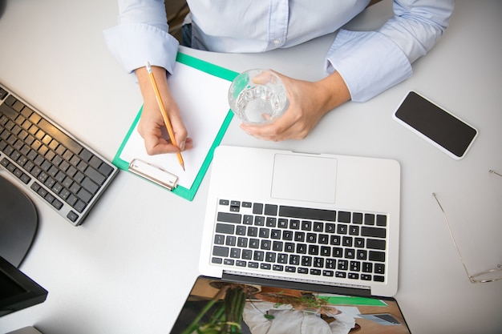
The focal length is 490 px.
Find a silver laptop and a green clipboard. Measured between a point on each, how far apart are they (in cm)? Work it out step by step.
Silver laptop: at (303, 221), depth ≈ 77.2 cm
Green clipboard: at (216, 139), depth ≈ 82.3 cm
Offset in the image plane ≈ 19.4 cm
Depth offset = 82.3 − 77.2 = 5.1 cm
Distance = √(offset in the image plane² + depth offset²) = √(19.4² + 5.1²) = 20.1 cm
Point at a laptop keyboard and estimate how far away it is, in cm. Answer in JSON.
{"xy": [301, 239], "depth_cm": 76.6}
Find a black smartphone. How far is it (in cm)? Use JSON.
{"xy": [435, 125], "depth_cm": 80.3}
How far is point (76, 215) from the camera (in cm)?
80.6
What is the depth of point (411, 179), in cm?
79.2
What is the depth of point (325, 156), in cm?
79.8
